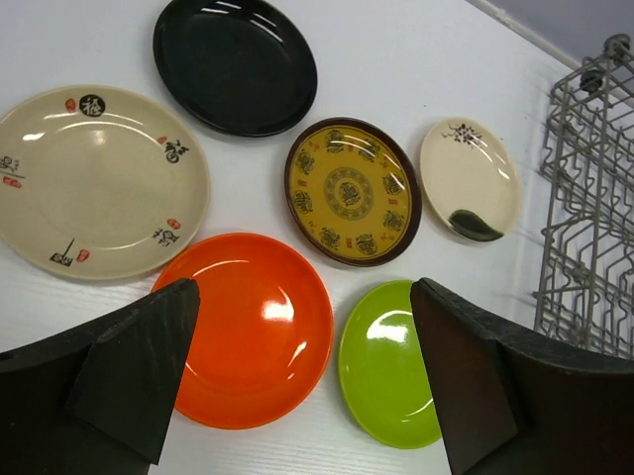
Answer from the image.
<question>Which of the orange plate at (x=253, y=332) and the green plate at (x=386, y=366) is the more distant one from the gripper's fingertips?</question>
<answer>The green plate.</answer>
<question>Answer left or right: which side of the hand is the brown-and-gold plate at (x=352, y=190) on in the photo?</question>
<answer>Right.</answer>
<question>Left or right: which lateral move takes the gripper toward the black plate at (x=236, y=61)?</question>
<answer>Left.</answer>
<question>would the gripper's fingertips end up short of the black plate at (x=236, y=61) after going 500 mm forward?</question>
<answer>No.</answer>
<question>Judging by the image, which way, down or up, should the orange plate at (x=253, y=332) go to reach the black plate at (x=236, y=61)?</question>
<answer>Up.</answer>
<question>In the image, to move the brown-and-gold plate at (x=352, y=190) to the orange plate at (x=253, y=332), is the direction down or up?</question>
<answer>Down.</answer>
